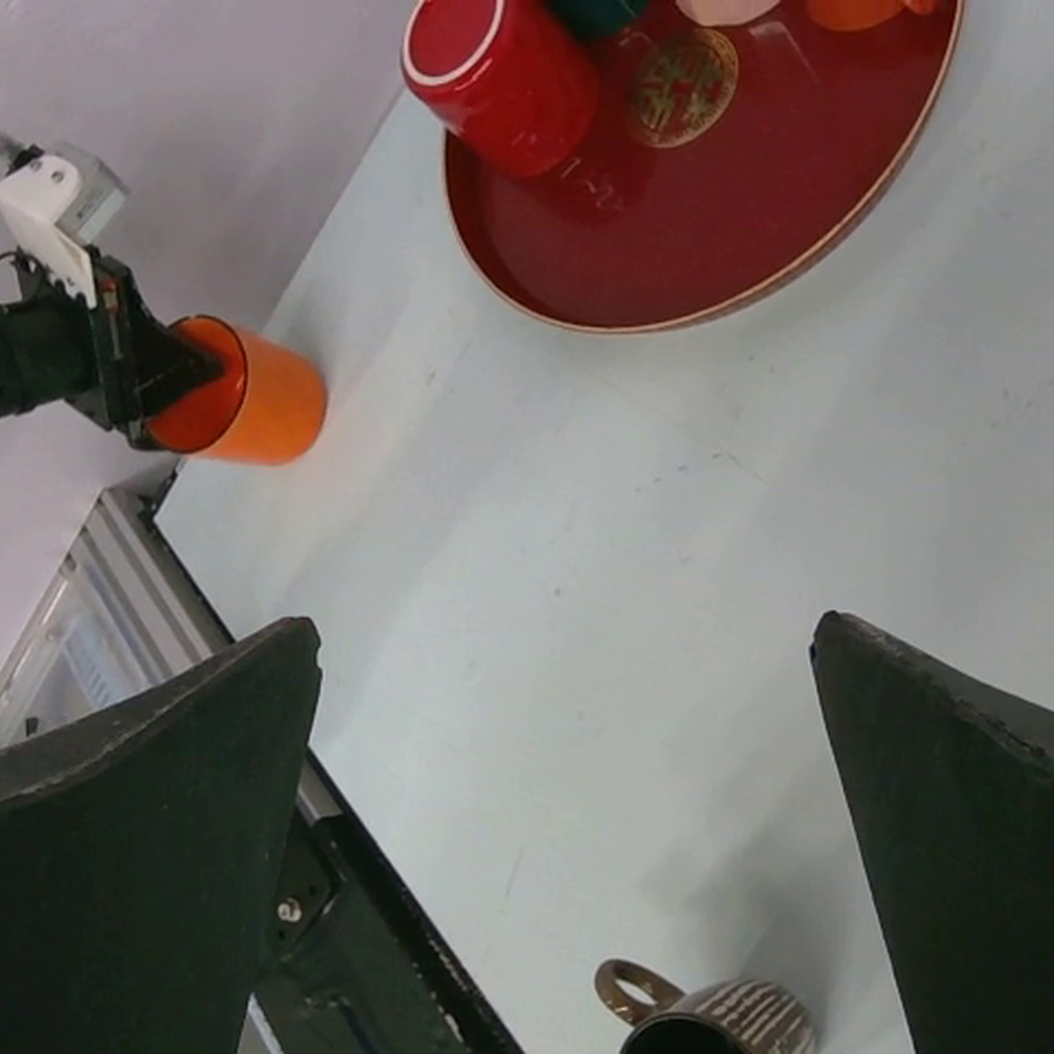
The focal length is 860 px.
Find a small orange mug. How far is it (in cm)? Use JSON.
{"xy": [258, 416], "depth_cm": 54.5}
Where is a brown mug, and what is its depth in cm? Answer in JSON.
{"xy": [741, 1015], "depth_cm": 32.4}
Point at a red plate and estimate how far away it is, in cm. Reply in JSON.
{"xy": [745, 143], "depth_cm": 45.2}
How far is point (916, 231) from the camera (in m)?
0.40
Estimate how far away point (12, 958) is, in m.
0.07
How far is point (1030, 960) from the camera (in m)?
0.08
